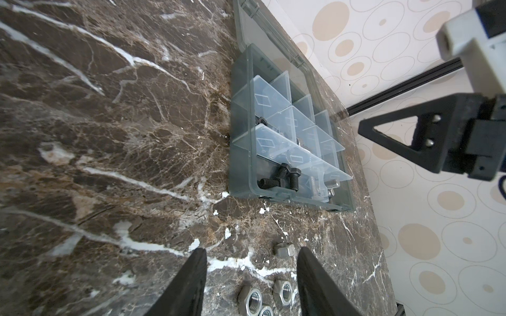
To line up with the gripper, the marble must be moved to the right in this image.
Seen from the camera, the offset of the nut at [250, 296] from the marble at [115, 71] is 12.1 cm right, 20.8 cm down and 2.8 cm forward.
